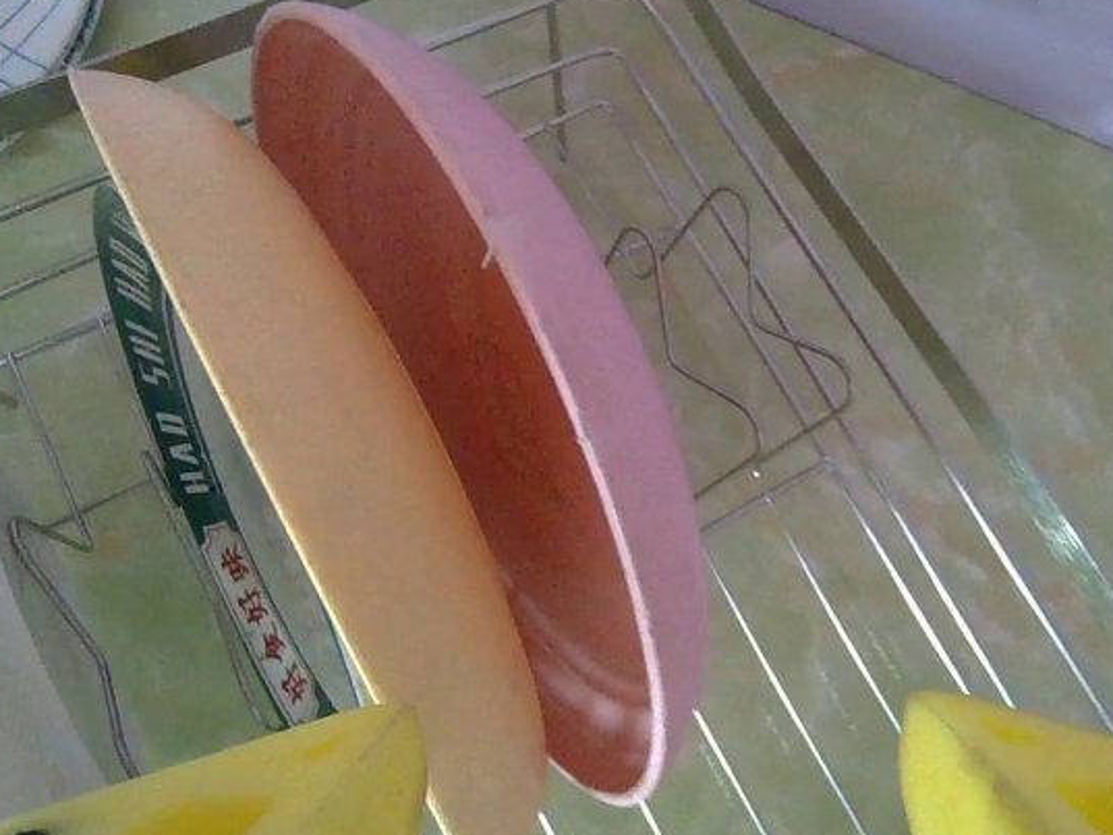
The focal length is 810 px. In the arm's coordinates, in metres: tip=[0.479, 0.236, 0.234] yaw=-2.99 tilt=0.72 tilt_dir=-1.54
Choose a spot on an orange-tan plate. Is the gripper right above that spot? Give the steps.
Orange-tan plate: at (291, 378)
Going straight down, the gripper lands at: (635, 710)
Offset right in the picture ≈ -0.049 m
Offset up in the picture ≈ 0.047 m
Picture right, in the arm's axes = (cos(yaw), sin(yaw)) = (cos(-2.99), sin(-2.99)) = (-0.989, -0.151)
Picture up, in the arm's axes = (-sin(yaw), cos(yaw)) = (0.151, -0.989)
Move = offset right * picture right + offset up * picture up = -0.049 * (-0.989, -0.151) + 0.047 * (0.151, -0.989) = (0.056, -0.039) m
Target = tip + move = (0.479, 0.236) + (0.056, -0.039) = (0.535, 0.197) m
Distance to move = sqrt(0.056^2 + (-0.039)^2) = 0.068 m
Lined up (within 0.02 m)? 0.068 >= 0.02, so no
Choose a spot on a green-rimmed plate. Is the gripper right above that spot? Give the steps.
Green-rimmed plate: at (187, 481)
Going straight down, the gripper lands at: (635, 710)
Offset right in the picture ≈ -0.140 m
Offset up in the picture ≈ 0.067 m
Picture right, in the arm's axes = (cos(yaw), sin(yaw)) = (cos(-2.99), sin(-2.99)) = (-0.989, -0.151)
Picture up, in the arm's axes = (-sin(yaw), cos(yaw)) = (0.151, -0.989)
Move = offset right * picture right + offset up * picture up = -0.140 * (-0.989, -0.151) + 0.067 * (0.151, -0.989) = (0.149, -0.045) m
Target = tip + move = (0.479, 0.236) + (0.149, -0.045) = (0.628, 0.191) m
Distance to move = sqrt(0.149^2 + (-0.045)^2) = 0.156 m
Lined up (within 0.02 m)? 0.156 >= 0.02, so no
